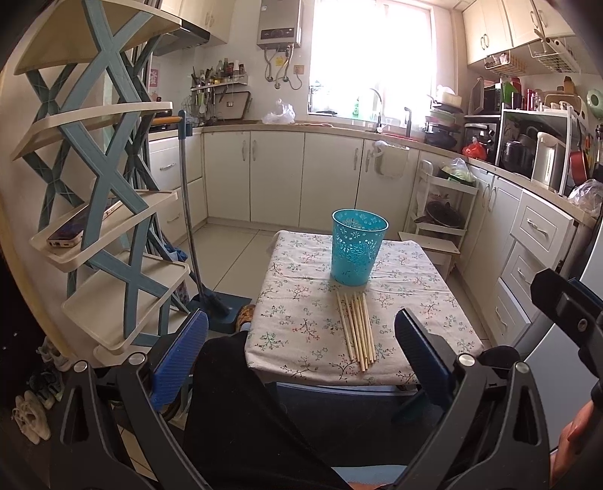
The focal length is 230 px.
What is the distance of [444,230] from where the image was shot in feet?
3.994

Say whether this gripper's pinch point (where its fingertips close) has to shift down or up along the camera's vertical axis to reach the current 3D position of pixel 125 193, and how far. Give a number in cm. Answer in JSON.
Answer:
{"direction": "up", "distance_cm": 10.6}

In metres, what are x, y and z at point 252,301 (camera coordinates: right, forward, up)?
(-0.233, 1.097, -0.276)

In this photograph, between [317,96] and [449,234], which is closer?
[449,234]

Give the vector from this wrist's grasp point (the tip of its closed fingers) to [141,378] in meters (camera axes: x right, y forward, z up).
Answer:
(-0.054, -0.075, -0.011)

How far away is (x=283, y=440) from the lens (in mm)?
237

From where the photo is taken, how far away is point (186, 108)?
1.684m

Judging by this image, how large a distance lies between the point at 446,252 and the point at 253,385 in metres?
1.227

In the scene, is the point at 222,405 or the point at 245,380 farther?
the point at 245,380

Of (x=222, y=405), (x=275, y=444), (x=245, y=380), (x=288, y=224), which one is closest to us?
(x=275, y=444)

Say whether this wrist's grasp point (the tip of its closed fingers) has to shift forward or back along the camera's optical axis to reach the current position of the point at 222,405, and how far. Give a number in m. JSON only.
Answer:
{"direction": "forward", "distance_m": 0.143}

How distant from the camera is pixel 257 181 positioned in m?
1.563

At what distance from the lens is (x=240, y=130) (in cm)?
140.6

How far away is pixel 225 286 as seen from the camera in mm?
1188

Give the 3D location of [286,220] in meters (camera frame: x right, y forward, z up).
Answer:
(-0.093, 1.675, 0.180)

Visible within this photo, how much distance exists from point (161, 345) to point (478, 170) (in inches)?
63.31

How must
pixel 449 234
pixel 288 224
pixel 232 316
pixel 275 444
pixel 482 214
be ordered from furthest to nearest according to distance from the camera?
pixel 288 224 → pixel 449 234 → pixel 482 214 → pixel 232 316 → pixel 275 444

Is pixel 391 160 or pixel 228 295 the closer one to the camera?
pixel 228 295

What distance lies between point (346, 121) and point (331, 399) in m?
1.927

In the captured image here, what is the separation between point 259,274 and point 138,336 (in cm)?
100.0

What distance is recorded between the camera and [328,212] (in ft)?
5.203

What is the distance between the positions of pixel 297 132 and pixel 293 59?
2.895 feet

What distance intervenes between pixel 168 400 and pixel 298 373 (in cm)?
31.9

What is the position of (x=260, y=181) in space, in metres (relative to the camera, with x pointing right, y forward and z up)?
(-0.274, 1.564, 0.442)

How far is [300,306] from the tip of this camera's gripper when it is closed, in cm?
37.1

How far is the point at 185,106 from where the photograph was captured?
5.508 ft

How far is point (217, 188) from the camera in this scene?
1.638 m
